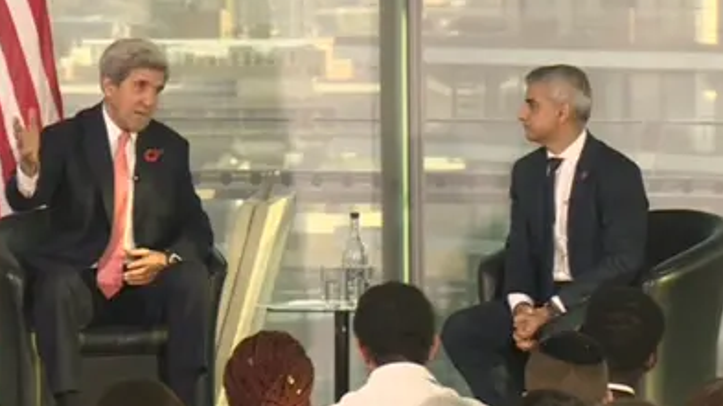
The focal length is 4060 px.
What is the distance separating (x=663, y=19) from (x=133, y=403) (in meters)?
8.72

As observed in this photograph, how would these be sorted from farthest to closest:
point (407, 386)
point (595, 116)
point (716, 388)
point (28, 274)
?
1. point (595, 116)
2. point (28, 274)
3. point (407, 386)
4. point (716, 388)

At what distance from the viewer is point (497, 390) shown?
12.1 meters

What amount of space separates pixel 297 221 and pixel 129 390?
913 centimetres

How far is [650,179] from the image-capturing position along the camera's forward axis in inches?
624

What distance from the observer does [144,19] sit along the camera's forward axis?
1605cm

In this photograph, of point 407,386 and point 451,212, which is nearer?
point 407,386

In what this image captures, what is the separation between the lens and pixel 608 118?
15787 mm

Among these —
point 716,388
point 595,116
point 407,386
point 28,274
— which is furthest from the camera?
point 595,116

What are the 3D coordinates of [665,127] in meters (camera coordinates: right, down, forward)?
(1.18, -0.29, 15.70)

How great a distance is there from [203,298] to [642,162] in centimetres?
388

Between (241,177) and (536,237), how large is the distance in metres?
3.84

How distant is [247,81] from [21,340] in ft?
13.2

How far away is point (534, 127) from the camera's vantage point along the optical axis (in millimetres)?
12370

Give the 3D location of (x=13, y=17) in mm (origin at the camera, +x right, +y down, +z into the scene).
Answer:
(-1131, -605, 13213)

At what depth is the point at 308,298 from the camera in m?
15.5

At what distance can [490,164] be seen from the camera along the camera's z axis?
16.1m

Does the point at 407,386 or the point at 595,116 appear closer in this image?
the point at 407,386

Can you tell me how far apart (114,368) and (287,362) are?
3.88 meters

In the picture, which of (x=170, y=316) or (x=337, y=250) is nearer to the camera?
(x=170, y=316)

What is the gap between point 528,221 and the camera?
493 inches

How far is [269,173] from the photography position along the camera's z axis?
53.1 feet

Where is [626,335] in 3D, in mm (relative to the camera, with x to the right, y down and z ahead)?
(681, 340, 10413)
